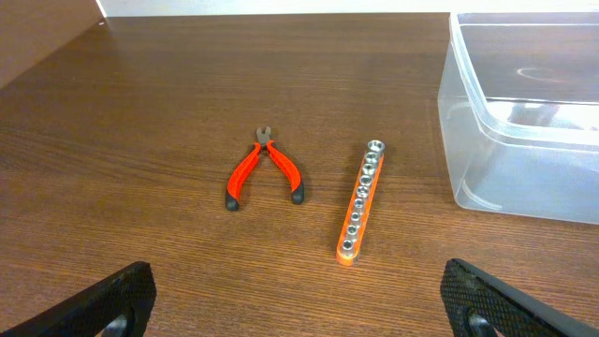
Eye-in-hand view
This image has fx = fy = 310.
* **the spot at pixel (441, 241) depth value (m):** 0.239
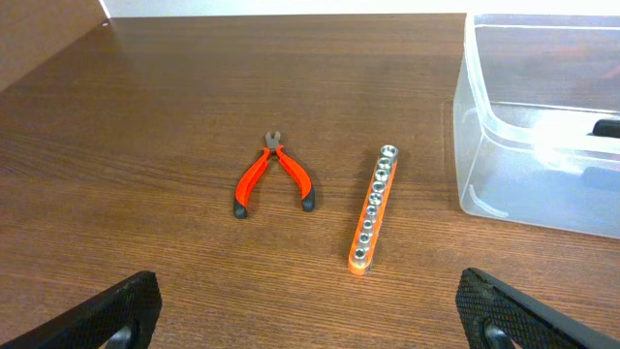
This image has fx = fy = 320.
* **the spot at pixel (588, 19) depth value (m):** 0.278
